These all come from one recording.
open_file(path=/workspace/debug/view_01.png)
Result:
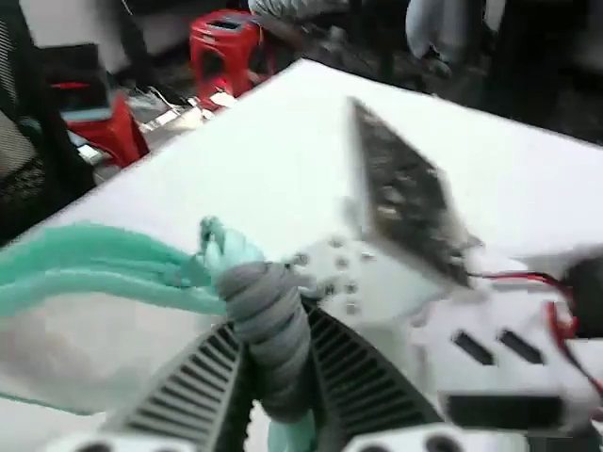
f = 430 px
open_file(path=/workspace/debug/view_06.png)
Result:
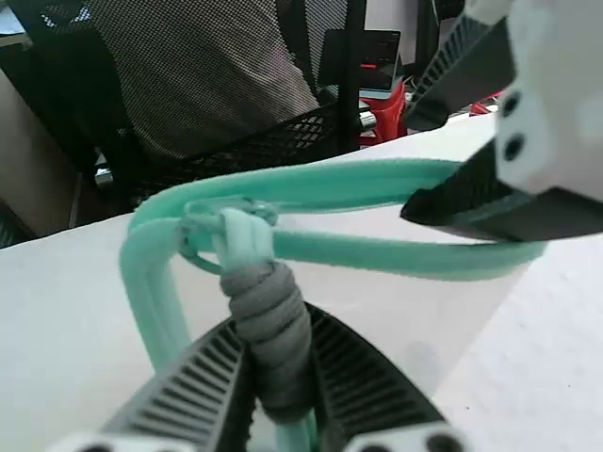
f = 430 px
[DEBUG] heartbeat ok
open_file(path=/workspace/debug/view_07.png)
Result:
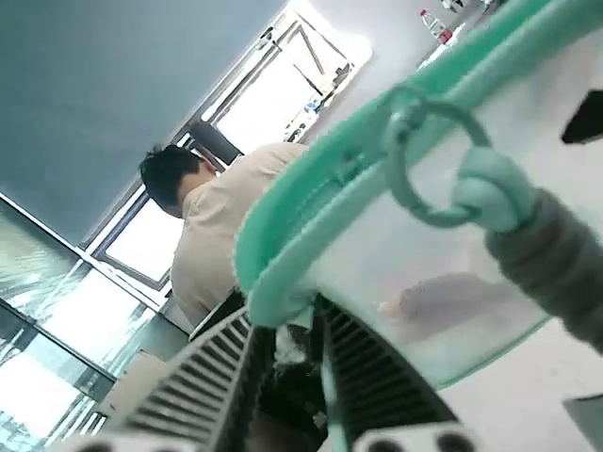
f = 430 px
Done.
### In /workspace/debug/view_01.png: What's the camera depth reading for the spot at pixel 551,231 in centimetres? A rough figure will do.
42cm.

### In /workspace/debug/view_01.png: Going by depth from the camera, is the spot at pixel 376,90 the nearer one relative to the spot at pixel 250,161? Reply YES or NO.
NO.

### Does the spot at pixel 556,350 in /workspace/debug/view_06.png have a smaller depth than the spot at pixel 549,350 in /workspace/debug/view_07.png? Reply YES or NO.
YES.

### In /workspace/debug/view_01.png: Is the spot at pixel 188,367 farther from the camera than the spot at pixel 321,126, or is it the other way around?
The spot at pixel 321,126.

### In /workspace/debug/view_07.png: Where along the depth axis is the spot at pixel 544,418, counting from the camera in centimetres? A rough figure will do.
31cm.

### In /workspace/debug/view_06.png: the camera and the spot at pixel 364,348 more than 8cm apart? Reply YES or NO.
YES.

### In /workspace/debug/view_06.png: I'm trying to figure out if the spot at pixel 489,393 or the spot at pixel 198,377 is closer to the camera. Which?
The spot at pixel 198,377.

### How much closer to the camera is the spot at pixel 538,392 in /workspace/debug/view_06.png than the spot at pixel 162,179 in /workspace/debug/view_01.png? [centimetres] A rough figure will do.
21cm.

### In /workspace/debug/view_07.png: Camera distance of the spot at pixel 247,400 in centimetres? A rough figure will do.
9cm.

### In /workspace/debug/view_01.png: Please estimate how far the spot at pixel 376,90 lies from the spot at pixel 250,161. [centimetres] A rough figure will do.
22cm.

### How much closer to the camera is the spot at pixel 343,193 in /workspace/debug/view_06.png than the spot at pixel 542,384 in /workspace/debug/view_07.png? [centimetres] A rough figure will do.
20cm.

